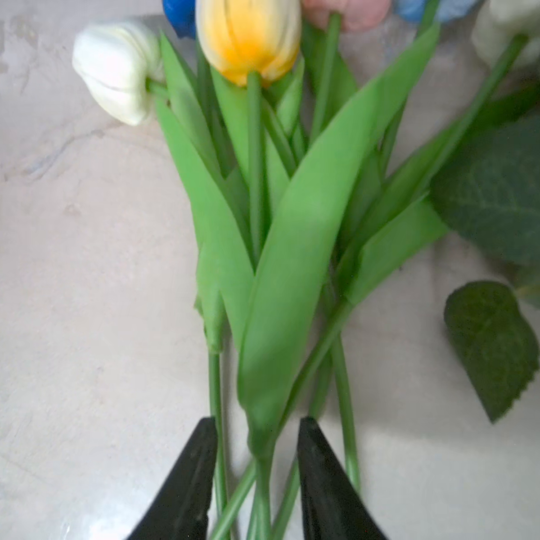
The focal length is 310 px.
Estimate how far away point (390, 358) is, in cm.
12.1
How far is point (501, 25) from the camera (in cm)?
10.3
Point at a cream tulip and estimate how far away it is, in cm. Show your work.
Position in the image: (249, 42)
Edges: (200, 43), (299, 43)
Size in the image = 299 - 200 = 99 px
Physical size ≈ 3.3 cm
Distance = focal length × physical size / size in the image = 310 × 3.3 / 99 = 10.3 cm
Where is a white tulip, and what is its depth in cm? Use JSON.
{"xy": [114, 69], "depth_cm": 12.2}
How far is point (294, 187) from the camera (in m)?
0.089
